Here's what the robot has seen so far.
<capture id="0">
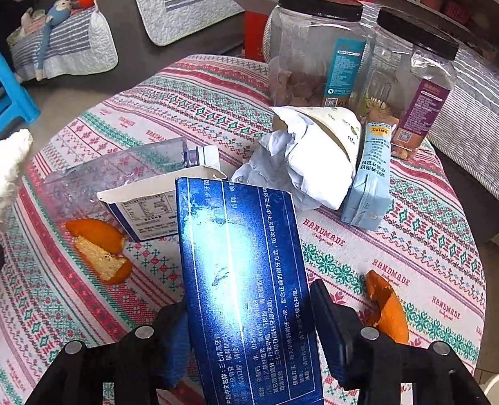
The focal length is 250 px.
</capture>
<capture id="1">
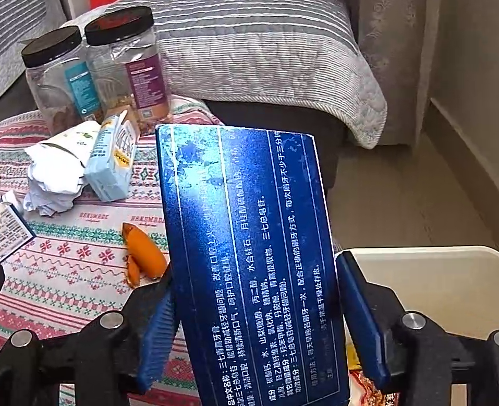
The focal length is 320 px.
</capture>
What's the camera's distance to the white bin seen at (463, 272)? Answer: 28.7 centimeters
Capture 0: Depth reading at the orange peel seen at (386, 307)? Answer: 15.2 centimeters
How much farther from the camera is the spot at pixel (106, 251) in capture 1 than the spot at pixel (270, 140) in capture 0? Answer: 12.6 centimeters
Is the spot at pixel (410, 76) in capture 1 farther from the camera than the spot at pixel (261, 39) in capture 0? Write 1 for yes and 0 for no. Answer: 0
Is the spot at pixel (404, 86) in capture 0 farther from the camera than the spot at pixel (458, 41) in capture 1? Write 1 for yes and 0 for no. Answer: 0
